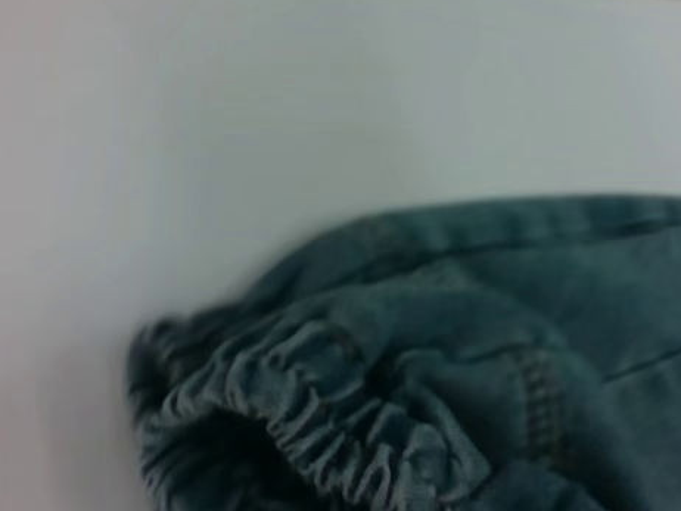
### what is distance of point 541,96 to the camera
Report lengths in cm. Use a full sentence.
The camera depth at point 541,96 is 39.7cm.

### Tell me the depth offset from point 34,436 to point 541,199. Report lengths in cm. Use a full sentence.
Point 541,199 is farther from the camera than point 34,436 by 12.7cm.

### Need the farther of point 531,142 and point 207,139 from the camera. Use a full sentence.
In terms of distance to the camera, between point 531,142 and point 207,139 the larger belongs to point 531,142.

### closest to cam between point 621,193 and point 16,164? Use a full sentence.
Checking point 621,193 against point 16,164, the one with less depth is point 16,164.

